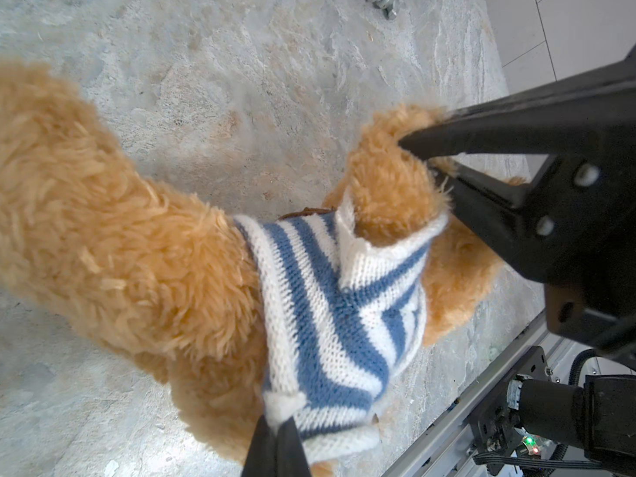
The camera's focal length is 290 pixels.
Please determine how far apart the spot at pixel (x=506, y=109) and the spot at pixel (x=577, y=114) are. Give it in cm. 2.0
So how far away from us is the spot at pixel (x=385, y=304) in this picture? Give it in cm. 11.1
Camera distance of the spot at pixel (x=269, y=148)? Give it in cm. 25.4
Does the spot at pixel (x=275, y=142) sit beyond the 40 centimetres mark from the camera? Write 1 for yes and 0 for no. 0
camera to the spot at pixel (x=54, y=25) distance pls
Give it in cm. 17.0
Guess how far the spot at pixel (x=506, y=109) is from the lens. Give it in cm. 12.2
